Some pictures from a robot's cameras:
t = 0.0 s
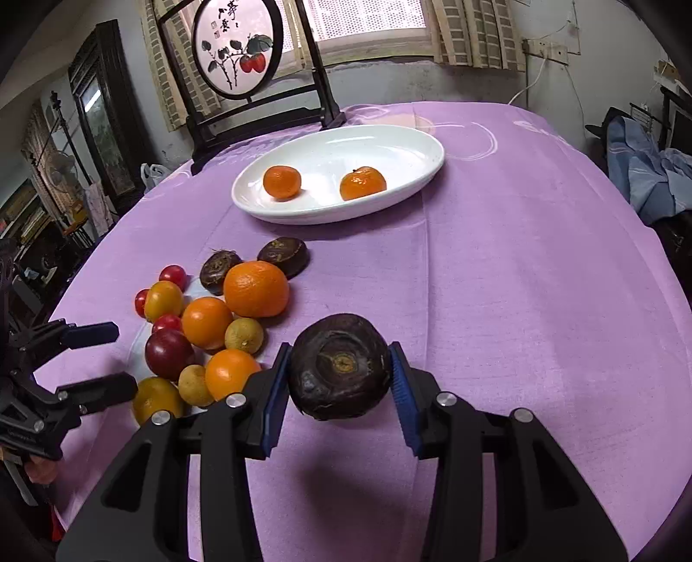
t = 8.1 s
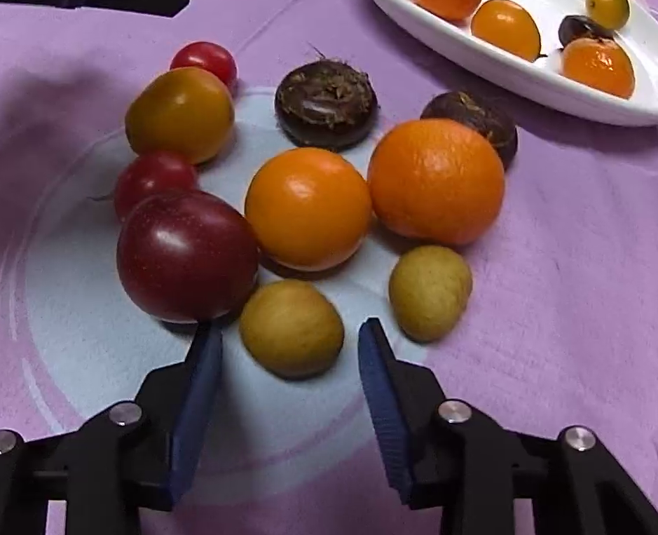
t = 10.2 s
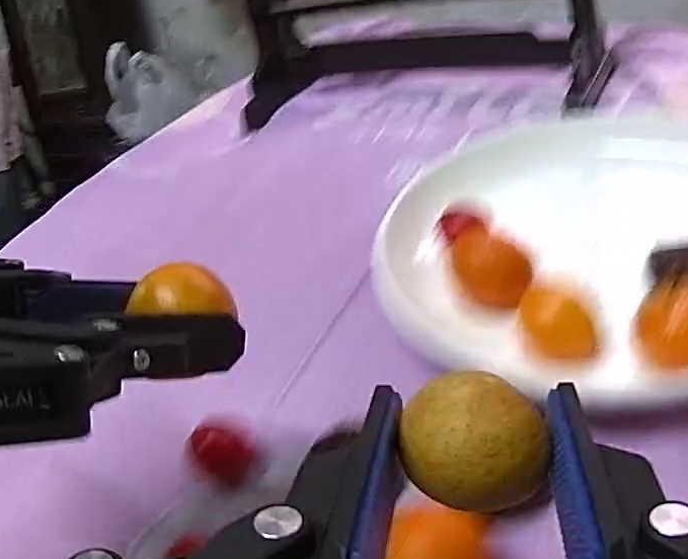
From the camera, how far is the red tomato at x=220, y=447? 10.3in
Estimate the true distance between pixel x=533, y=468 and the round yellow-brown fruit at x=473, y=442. 0.5in
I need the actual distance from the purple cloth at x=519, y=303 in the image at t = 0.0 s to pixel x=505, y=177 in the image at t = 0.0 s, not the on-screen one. 6.6in
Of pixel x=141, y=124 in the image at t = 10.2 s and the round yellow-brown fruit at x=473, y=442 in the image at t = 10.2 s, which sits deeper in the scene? pixel x=141, y=124 in the image at t = 10.2 s
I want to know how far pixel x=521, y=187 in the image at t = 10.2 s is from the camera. 15.2in
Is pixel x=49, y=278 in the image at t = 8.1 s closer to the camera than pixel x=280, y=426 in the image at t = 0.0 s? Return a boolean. false
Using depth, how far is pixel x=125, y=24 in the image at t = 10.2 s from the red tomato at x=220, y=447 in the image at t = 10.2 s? 63.4in
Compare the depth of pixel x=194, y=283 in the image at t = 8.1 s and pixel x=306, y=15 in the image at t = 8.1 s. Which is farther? pixel x=306, y=15 in the image at t = 8.1 s
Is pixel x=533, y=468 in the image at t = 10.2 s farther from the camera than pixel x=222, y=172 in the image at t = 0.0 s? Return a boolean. false
